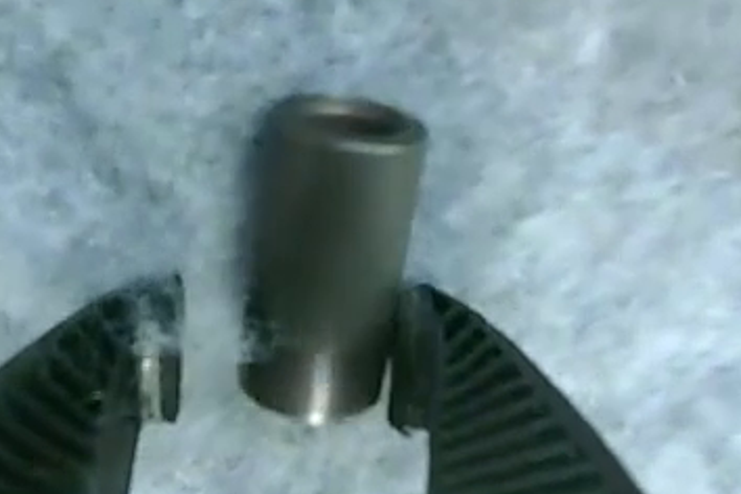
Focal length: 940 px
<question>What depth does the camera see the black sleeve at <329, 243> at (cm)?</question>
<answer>10.4 cm</answer>
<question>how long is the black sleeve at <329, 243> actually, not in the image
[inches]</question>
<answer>1.5 in</answer>
